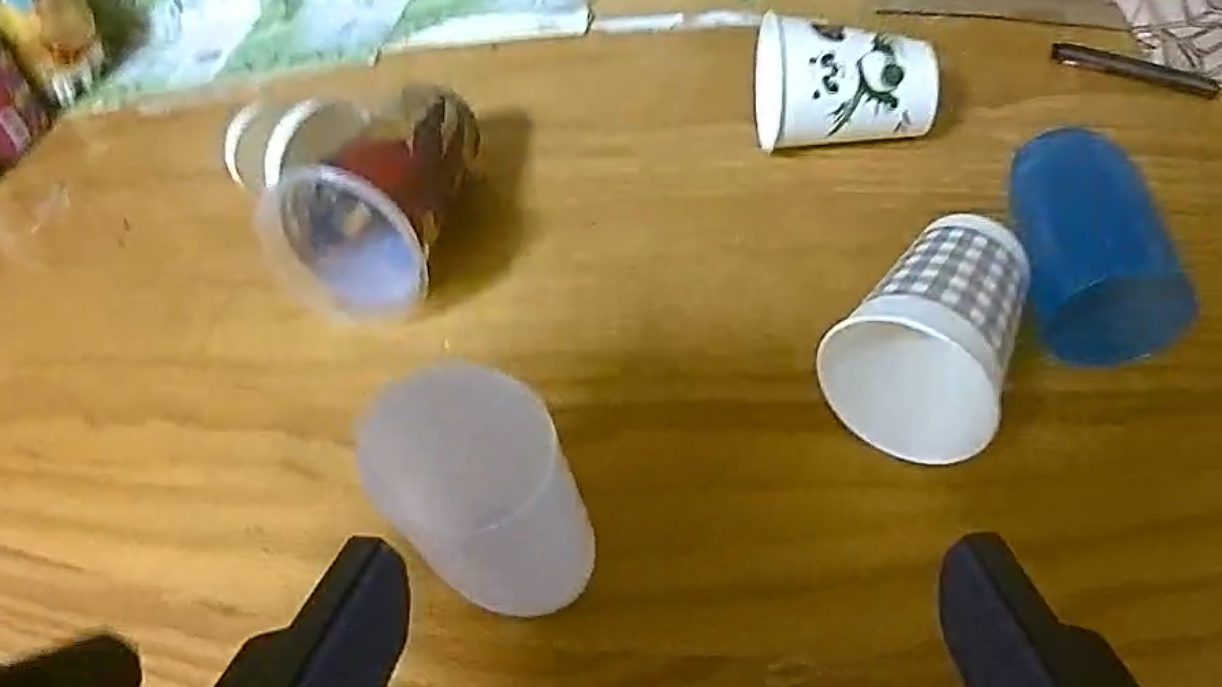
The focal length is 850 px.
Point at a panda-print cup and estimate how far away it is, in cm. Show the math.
Position in the image: (844, 79)
Edge pixels: (846, 27), (846, 144)
Size in pixels = 144 - 27 = 117 px
Real size: about 5.9 cm
Distance = focal length * real size / size in pixels = 850 * 5.9 / 117 = 42.9 cm
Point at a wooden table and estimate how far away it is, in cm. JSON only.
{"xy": [693, 657], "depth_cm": 28.6}
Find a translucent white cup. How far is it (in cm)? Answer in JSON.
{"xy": [477, 486], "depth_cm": 23.6}
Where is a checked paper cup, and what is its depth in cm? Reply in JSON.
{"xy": [926, 343], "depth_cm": 29.0}
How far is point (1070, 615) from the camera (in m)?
0.28
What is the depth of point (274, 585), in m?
0.32
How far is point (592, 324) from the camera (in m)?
0.38
